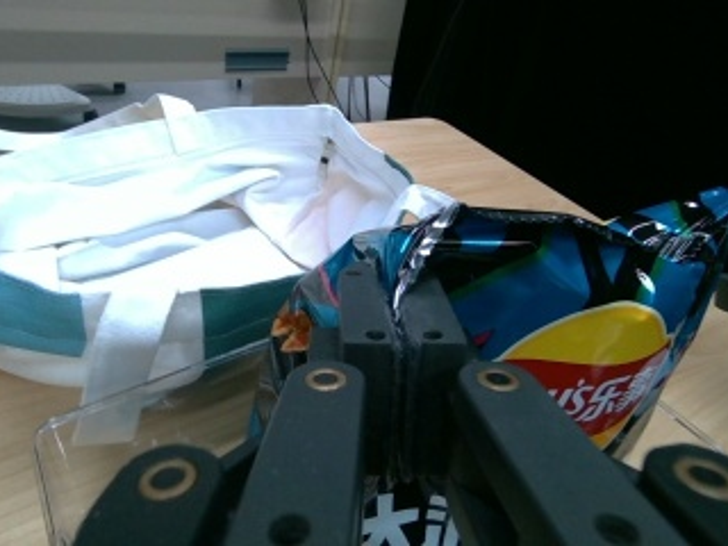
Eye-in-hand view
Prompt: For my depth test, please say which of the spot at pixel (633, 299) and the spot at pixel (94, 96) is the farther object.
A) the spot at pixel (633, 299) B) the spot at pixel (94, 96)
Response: B) the spot at pixel (94, 96)

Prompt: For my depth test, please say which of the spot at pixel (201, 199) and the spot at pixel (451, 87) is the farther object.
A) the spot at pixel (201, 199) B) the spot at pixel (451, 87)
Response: B) the spot at pixel (451, 87)

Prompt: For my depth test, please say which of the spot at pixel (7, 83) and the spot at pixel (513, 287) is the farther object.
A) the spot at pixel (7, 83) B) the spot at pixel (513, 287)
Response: A) the spot at pixel (7, 83)

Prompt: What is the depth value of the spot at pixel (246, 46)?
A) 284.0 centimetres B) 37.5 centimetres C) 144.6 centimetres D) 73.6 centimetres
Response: C) 144.6 centimetres

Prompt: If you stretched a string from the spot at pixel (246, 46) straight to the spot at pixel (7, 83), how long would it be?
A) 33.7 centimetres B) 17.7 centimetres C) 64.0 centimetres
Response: C) 64.0 centimetres

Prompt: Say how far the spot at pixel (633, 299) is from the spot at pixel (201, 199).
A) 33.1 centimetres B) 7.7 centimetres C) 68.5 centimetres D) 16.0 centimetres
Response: A) 33.1 centimetres

